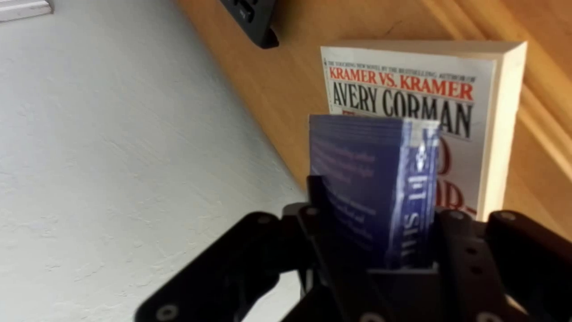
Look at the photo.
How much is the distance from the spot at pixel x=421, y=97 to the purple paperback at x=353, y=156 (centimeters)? roughly 5.6 cm
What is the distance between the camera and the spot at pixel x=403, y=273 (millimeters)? roughly 96 mm
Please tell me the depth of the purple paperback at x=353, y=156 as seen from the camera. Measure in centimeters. roughly 13.0 cm
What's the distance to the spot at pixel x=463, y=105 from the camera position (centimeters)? roughly 14.3 cm
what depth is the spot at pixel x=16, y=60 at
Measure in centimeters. roughly 32.6 cm
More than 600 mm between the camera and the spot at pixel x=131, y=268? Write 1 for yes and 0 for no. 0
